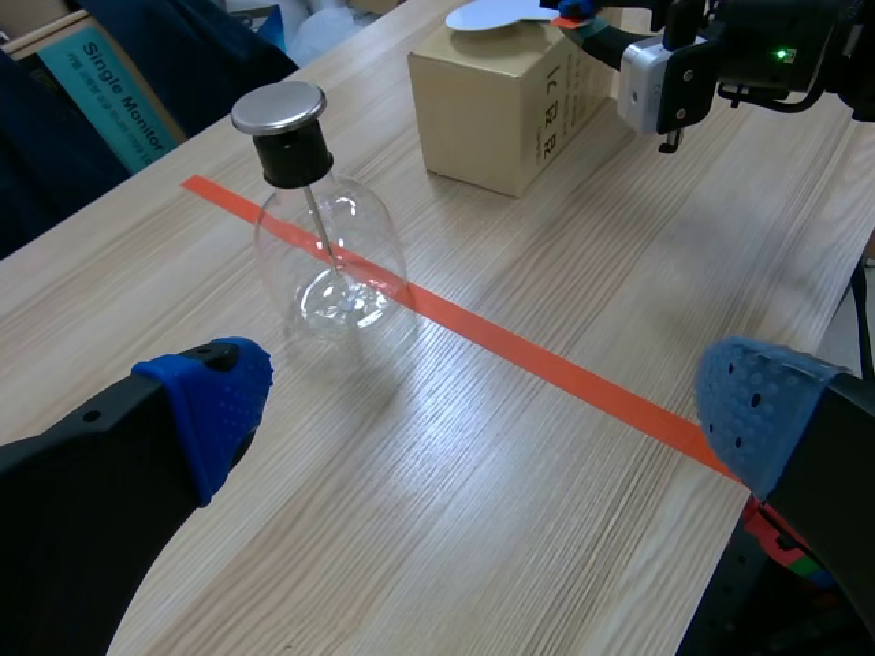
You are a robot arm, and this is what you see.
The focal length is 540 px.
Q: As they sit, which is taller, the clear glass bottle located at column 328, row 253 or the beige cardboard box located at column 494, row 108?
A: the clear glass bottle
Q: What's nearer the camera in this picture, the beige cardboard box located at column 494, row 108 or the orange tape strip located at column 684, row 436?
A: the orange tape strip
